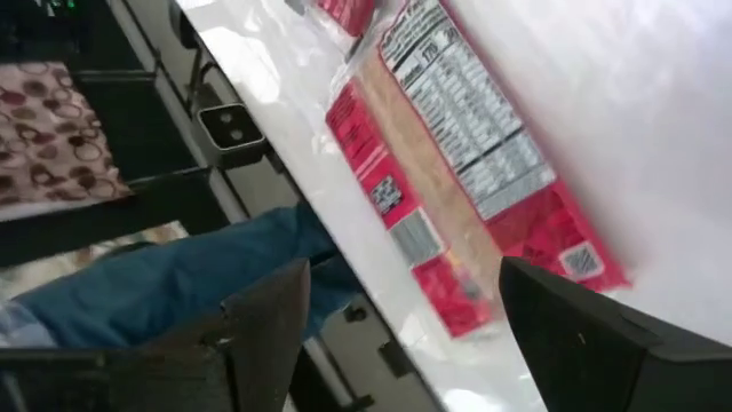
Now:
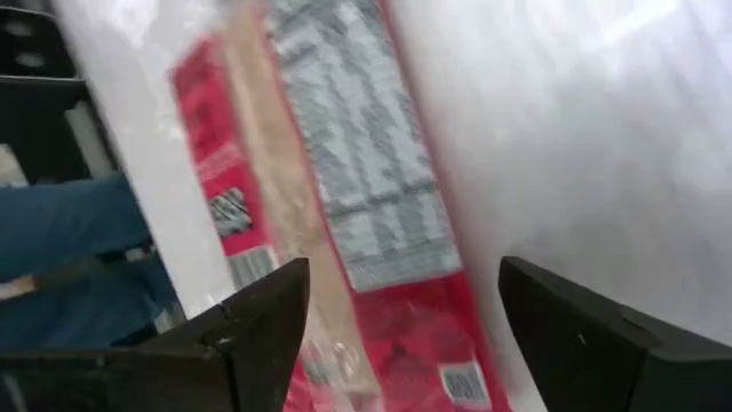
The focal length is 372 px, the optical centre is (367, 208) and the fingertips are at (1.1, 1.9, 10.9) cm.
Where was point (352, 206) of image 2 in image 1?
[471, 161]
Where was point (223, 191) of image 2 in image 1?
[380, 182]
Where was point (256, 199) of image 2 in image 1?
[403, 178]
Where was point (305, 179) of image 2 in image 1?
[436, 154]
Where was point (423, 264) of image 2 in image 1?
[529, 184]
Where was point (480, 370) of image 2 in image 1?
[592, 246]
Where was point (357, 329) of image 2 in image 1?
[494, 245]
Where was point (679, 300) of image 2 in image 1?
out of view
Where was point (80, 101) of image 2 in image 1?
[264, 154]
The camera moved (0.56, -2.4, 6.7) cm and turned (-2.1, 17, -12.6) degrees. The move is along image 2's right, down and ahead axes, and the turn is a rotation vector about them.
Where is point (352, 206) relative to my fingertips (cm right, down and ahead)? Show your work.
Match in image 1: (471, 161)
Lens distortion: small
With the camera's turn undone = (471, 161) rotated by (2.1, -17, 12.6) degrees = (368, 160)
Disparity in y = 160 − 206 = -46 px
Pixels from centre = 160 − 208 = -48 px
Depth = (focal length × move down − pixels from centre × move ahead) ÷ disparity = (372 × (-2.4) − (-48) × 6.7) ÷ (-46) = (-892.8 − (-321.6)) ÷ (-46) = -571.2 ÷ (-46) = 12.4 cm
Right of the camera = (x − centre x) × depth ÷ focal length = (352 − 367) × 12.4 ÷ 372 = -0.5 cm
Down from the camera = (y − centre y) × depth ÷ focal length = (206 − 208) × 12.4 ÷ 372 = -0.1 cm
From the fingertips = (right, down, depth) − fingertips = (-0.5, -0.1, 12.4) − (1.1, 1.9, 10.9) = (-1.6, -2.0, 1.5) cm
Is that point where the fingertips would close? no
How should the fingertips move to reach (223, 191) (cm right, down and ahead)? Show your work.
Match in image 1: (380, 182)
Lens distortion: small
With the camera's turn undone = (380, 182) rotated by (2.1, -17, 12.6) degrees = (275, 158)
Disparity in x = 275 − 223 = 52 px
Pixels from centre = 275 − 367 = -92 px
Depth = (focal length × move right − pixels from centre × move ahead) ÷ disparity = (372 × 0.56 − (-92) × 6.7) ÷ 52 = (208.32 − (-616.4)) ÷ 52 = 824.72 ÷ 52 = 15.9 cm
Right of the camera = (x − centre x) × depth ÷ focal length = (223 − 367) × 15.9 ÷ 372 = -6.2 cm
Down from the camera = (y − centre y) × depth ÷ focal length = (191 − 208) × 15.9 ÷ 372 = -0.7 cm
From the fingertips = (right, down, depth) − fingertips = (-6.2, -0.7, 15.9) − (1.1, 1.9, 10.9) = (-7.3, -2.6, 5.0) cm
Is that point where the fingertips would close? no
